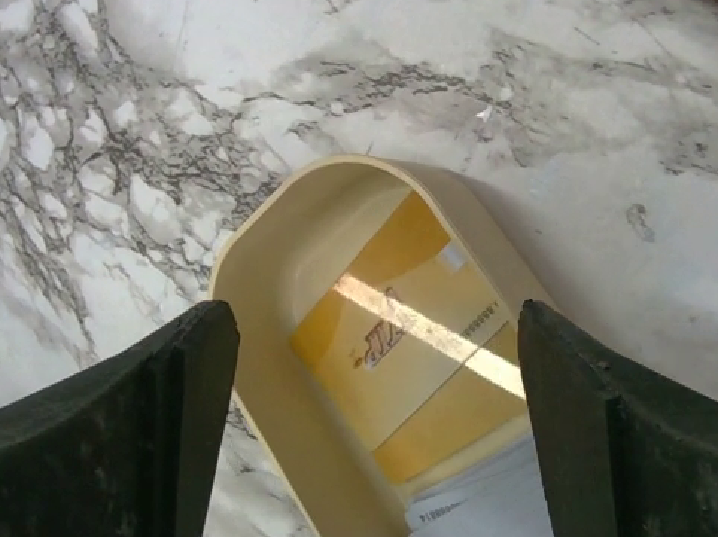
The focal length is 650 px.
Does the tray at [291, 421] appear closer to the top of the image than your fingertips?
No.
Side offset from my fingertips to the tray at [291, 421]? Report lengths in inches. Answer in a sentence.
To line the gripper up with the tray at [291, 421], it needs to move 1.3 in left.
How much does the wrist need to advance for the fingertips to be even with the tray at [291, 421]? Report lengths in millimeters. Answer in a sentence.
The tray at [291, 421] lies ahead of the gripper tips, along the gripper axis, by 14 mm.
